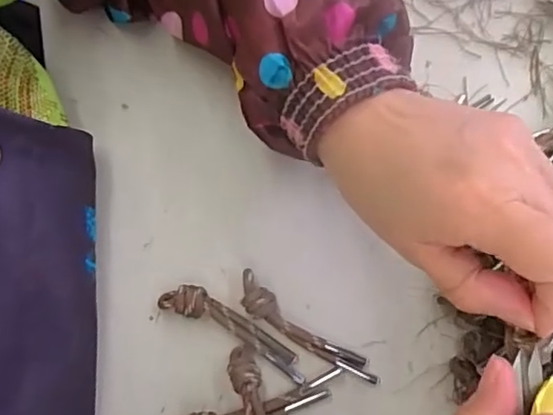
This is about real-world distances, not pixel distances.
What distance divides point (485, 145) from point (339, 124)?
6.3 centimetres

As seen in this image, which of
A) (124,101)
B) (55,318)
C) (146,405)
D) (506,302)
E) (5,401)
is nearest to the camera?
(506,302)

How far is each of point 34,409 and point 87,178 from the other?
0.372 feet

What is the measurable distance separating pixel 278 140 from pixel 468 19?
0.161 m

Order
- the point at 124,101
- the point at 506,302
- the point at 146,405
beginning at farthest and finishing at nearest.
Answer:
the point at 124,101, the point at 146,405, the point at 506,302

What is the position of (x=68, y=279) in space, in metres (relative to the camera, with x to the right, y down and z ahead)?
(-0.100, 0.035, 0.277)

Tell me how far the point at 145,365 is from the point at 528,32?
300 millimetres

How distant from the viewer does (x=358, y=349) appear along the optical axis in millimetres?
304

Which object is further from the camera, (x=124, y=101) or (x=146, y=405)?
(x=124, y=101)

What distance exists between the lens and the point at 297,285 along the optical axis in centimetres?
31.7

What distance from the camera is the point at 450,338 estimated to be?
0.305m

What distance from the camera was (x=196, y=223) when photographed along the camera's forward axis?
1.086 feet

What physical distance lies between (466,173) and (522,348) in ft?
0.242

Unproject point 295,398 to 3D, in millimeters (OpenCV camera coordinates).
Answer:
(10, 98, 294)

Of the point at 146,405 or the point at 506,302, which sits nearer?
the point at 506,302

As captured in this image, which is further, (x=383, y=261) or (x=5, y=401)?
(x=383, y=261)

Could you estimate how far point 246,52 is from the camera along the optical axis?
0.847 feet

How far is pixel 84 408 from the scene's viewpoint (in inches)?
11.21

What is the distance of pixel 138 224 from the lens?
329mm

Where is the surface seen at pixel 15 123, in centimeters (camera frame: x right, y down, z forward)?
(-11.7, -3.8, 25.8)

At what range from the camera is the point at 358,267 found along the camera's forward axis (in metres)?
0.320

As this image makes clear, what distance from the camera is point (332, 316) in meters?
0.311

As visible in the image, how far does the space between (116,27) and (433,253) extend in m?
0.247
